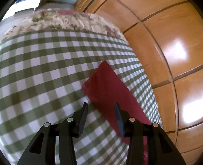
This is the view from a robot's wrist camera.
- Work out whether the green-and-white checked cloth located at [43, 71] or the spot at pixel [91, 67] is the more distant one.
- The spot at pixel [91, 67] sits farther back.
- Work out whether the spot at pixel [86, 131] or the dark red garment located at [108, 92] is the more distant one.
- The dark red garment located at [108, 92] sits farther back.
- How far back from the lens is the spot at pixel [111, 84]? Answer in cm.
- The depth is 18.2 centimetres.
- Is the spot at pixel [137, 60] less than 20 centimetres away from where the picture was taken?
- No.
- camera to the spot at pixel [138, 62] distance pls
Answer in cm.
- Approximately 35.6 centimetres.
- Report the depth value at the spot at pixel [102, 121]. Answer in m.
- 0.138 metres or so.
